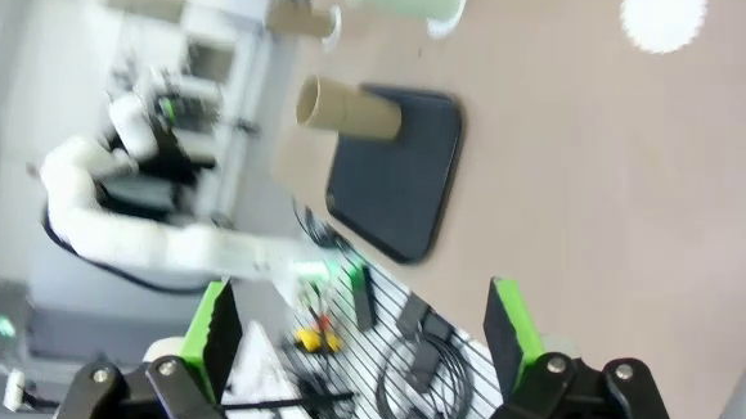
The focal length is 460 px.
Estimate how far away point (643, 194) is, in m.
0.370
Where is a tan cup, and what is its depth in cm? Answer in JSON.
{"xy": [329, 104], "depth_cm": 67.7}
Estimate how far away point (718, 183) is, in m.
0.301
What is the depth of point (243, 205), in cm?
442.6
